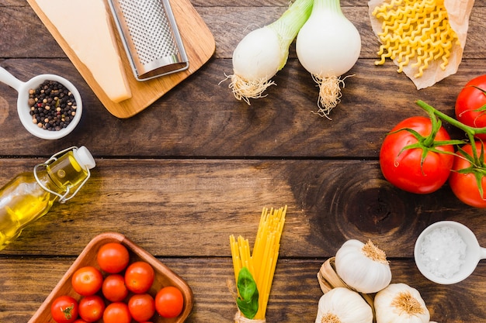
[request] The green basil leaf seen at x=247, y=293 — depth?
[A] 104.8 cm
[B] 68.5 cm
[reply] B
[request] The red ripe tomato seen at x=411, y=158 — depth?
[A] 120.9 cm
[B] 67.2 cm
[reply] B
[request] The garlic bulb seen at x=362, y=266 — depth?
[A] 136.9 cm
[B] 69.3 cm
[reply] B
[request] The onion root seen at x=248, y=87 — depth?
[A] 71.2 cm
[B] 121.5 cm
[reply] A
